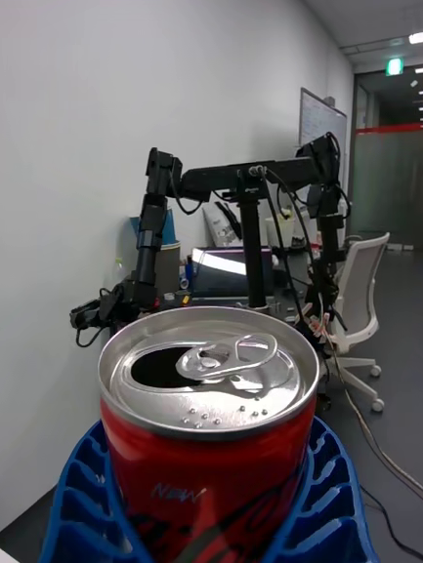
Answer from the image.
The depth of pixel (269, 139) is 3.20 m.
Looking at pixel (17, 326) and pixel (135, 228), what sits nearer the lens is pixel (17, 326).
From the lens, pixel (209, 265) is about 1.66 m away.
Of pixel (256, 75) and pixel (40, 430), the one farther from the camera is pixel (256, 75).
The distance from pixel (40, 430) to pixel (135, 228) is 0.96 m.
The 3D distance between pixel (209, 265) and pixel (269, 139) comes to 1.96 m.
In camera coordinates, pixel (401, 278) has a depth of 4.53 m.
